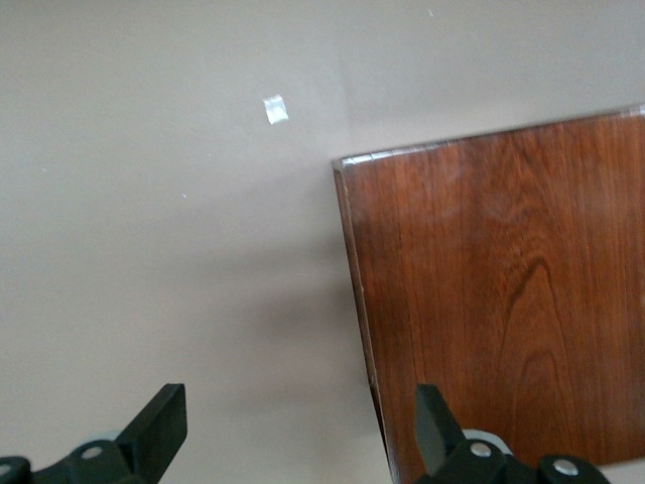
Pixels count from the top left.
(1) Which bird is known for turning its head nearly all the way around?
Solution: The owl
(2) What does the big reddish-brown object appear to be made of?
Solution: It appears to be made of polished wood.
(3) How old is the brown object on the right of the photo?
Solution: Can't tell from the photo
(4) The spot at x=629, y=246 is how far from the camera? Measure in inches. Format: JSON
Solution: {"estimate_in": 13}
(5) What depth does the camera see the spot at x=353, y=20 at? Measure in inches. Format: JSON
Solution: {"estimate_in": 19}
(6) Which is closest to the camera between the spot at x=223, y=370 and the spot at x=464, y=414? Format: JSON
Solution: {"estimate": "spot at x=464, y=414"}
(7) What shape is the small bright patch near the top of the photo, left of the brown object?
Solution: Roughly a four-sided rectangle
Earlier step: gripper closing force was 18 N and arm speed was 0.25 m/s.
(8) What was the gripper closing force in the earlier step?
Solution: The gripper closing force was 18 N.
